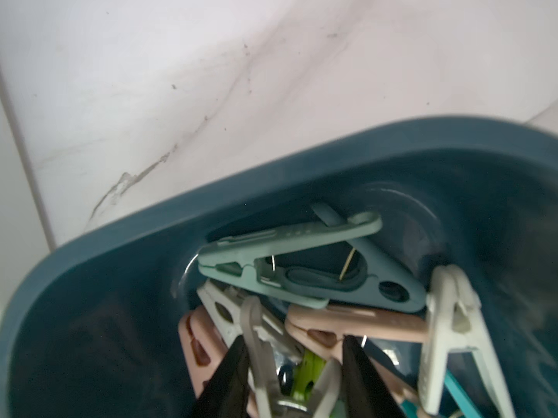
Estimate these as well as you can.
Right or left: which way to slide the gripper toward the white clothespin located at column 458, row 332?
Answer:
right
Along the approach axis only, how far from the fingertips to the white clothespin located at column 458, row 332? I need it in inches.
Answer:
0.3 inches
